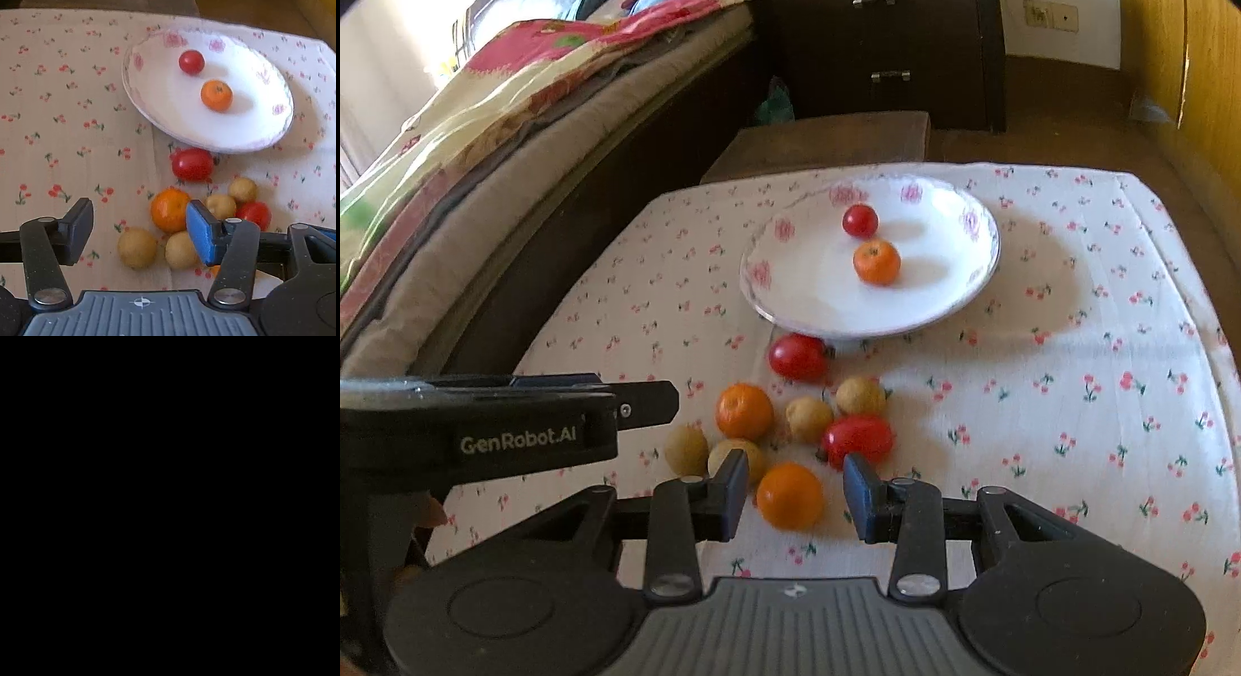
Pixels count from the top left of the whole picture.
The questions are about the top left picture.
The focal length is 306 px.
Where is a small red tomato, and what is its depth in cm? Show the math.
Position in the image: (191, 61)
Edge pixels: (180, 56), (203, 68)
Span in pixels = sqrt((203 - 180)^2 + (68 - 56)^2) = 26 px
Real span ≈ 2.9 cm
Distance = focal length * real span / span in pixels = 306 * 2.9 / 26 = 34.1 cm
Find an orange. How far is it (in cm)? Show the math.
Position in the image: (216, 95)
Edge pixels: (201, 90), (232, 101)
Span in pixels = sqrt((232 - 201)^2 + (101 - 90)^2) = 33 px
Real span ≈ 3.4 cm
Distance = focal length * real span / span in pixels = 306 * 3.4 / 33 = 31.5 cm
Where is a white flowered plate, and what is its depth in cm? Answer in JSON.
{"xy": [224, 138], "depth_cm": 28.9}
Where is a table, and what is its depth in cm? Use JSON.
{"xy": [0, 105], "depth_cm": 28.0}
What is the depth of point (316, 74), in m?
0.392
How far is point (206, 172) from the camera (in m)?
0.251
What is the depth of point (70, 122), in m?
0.283
